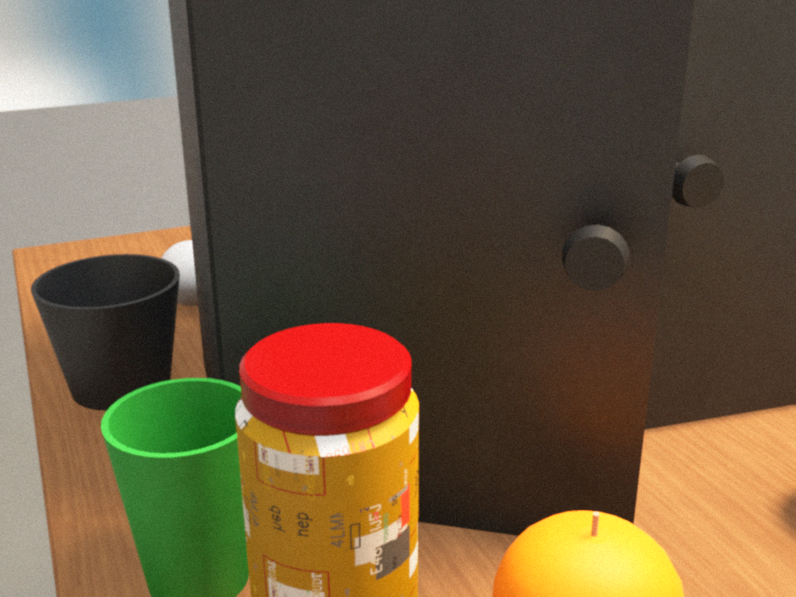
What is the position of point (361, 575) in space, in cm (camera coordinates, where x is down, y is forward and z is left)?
(10.0, 34.3, 1.3)

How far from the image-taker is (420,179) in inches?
16.56

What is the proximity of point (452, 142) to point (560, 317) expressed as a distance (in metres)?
0.094

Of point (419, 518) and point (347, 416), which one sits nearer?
point (347, 416)

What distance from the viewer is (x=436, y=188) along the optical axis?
1.380 feet

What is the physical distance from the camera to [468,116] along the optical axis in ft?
1.327

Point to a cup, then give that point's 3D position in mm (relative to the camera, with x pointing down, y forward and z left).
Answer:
(182, 487), at (80, 401, 91)

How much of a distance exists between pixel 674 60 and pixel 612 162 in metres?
0.048

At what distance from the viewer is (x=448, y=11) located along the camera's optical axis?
0.389 m

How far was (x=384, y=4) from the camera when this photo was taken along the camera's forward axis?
394 mm

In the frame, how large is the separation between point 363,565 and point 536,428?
0.144 metres

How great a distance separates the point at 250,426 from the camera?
333 mm

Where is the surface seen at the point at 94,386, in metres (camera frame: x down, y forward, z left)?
(0.056, 0.596, 0.191)

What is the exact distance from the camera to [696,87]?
49.6cm

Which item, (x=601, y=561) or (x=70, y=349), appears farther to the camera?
(x=70, y=349)

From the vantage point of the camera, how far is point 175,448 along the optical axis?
460mm

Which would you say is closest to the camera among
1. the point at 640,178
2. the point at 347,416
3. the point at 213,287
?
the point at 347,416

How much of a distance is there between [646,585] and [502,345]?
129 millimetres
